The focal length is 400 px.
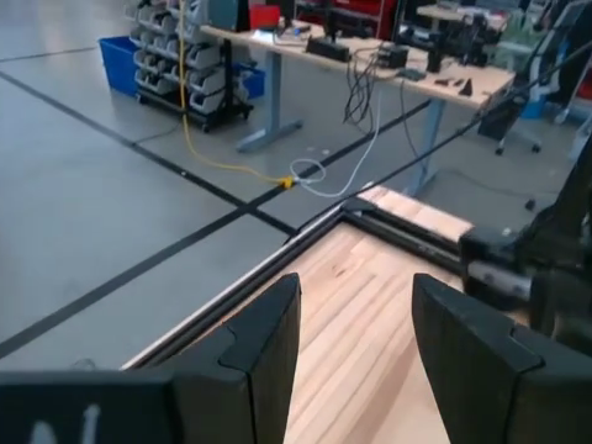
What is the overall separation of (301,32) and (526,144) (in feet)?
7.491

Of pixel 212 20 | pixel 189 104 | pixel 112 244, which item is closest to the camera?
pixel 112 244

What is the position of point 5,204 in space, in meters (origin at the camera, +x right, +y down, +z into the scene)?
(-1.602, -0.098, 2.303)

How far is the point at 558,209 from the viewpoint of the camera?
56.7cm

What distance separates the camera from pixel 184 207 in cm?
237.6

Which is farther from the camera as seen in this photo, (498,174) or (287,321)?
(498,174)

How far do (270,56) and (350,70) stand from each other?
0.935 m

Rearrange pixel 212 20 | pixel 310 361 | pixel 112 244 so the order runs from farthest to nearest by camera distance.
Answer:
pixel 212 20, pixel 112 244, pixel 310 361

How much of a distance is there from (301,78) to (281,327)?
183.20 inches

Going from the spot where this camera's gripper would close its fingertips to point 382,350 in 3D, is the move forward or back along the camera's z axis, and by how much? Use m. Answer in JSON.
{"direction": "forward", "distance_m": 0.473}

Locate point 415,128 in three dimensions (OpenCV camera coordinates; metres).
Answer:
(1.071, -0.835, 3.527)

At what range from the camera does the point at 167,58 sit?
3198 mm

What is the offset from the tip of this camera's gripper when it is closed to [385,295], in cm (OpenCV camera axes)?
(13.6, 10.5, 56.3)

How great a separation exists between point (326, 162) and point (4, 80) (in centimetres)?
309.3

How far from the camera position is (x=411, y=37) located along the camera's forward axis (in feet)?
7.313

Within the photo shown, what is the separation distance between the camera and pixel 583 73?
357.6 centimetres

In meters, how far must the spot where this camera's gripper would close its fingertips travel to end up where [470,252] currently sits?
0.160

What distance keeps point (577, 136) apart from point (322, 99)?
2.443 meters

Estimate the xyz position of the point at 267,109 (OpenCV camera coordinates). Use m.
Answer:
(-0.221, -0.879, 3.147)

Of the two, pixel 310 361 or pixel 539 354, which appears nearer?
pixel 539 354

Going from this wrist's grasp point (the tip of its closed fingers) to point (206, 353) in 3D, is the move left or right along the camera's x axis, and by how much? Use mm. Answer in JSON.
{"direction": "left", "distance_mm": 32}

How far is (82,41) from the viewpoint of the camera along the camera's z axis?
15.845ft

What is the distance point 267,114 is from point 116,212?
140.8cm

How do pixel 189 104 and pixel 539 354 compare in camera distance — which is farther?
pixel 189 104

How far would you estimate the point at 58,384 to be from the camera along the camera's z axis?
1.48 inches

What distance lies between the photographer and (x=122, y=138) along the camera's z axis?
3052 millimetres

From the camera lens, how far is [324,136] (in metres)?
3.329
